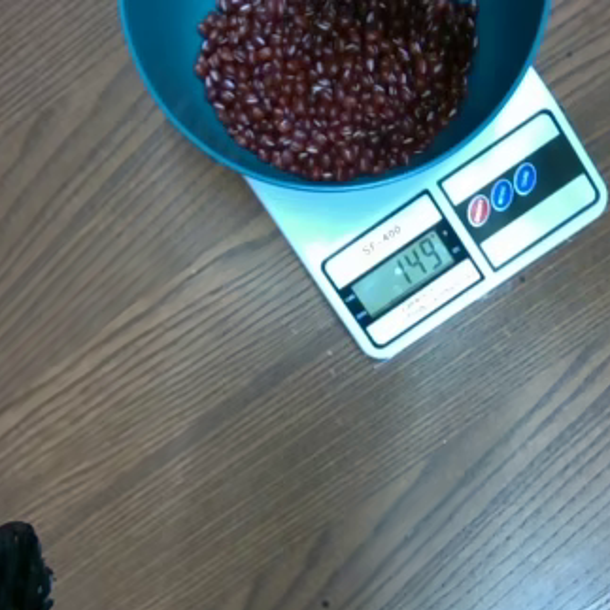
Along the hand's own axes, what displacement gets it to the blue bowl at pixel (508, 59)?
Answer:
Right: 69 mm / up: 66 mm / forward: 212 mm
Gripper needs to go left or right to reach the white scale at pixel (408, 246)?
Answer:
Right
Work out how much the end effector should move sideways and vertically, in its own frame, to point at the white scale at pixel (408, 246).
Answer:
Right: 33 mm / down: 24 mm
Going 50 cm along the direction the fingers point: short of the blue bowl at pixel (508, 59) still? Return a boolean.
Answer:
False
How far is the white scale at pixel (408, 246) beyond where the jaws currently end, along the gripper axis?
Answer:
239 mm
